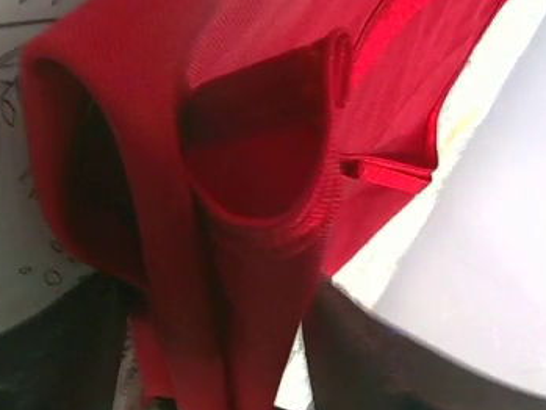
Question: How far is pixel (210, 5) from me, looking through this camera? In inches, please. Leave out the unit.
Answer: 3.8

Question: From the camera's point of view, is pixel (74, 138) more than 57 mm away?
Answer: yes

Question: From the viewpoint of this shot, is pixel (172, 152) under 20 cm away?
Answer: yes

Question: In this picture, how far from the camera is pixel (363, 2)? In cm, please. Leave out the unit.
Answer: 16.5

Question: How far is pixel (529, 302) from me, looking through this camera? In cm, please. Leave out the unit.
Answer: 62.0

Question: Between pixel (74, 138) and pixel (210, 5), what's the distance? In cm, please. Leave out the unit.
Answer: 3.2

